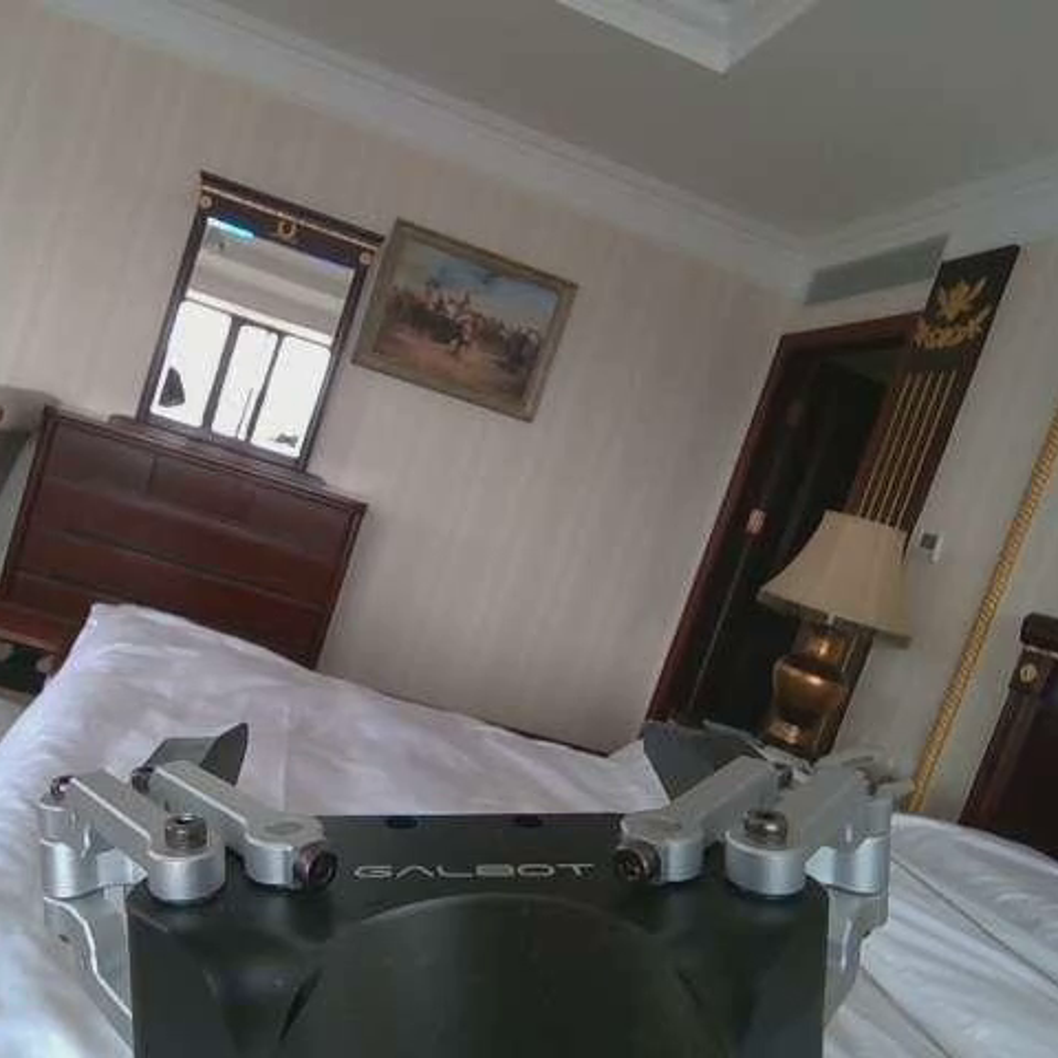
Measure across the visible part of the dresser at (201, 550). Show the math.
True span: about 113.5 cm
Opposite edges: (22, 503), (340, 588)
Apparent span = sqrt((340 - 22)^2 + (588 - 503)^2) = 329 px
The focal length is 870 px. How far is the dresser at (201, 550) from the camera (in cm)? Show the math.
Distance from the camera = focal length * true span / apparent span = 870 * 113.5 / 329 = 300.1 cm
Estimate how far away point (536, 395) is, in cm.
366.1
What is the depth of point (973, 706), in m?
2.296
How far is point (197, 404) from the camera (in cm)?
342.1
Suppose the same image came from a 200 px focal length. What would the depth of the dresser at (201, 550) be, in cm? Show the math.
Distance from the camera = focal length * true span / apparent span = 200 * 113.5 / 329 = 69.0 cm
